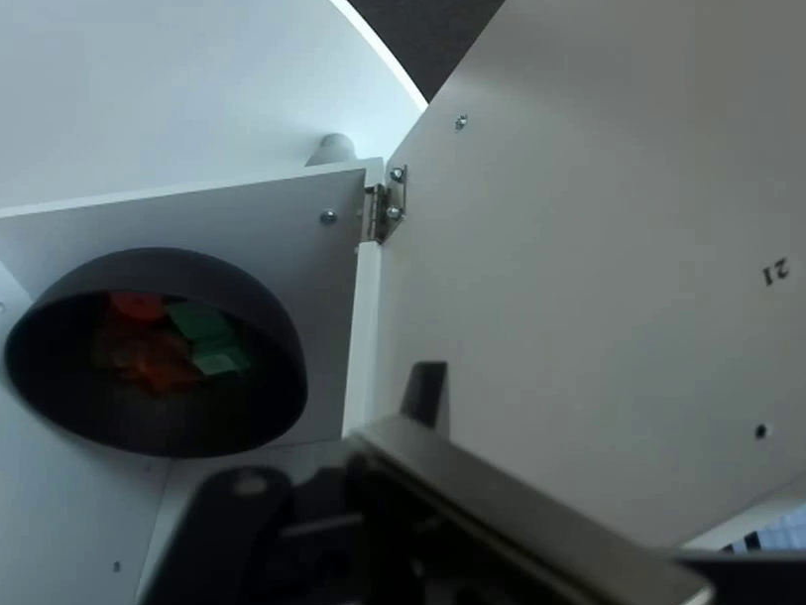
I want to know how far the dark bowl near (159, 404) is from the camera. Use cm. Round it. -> In camera coordinates, the dark bowl near (159, 404) has a depth of 50cm.
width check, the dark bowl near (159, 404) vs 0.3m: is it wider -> no
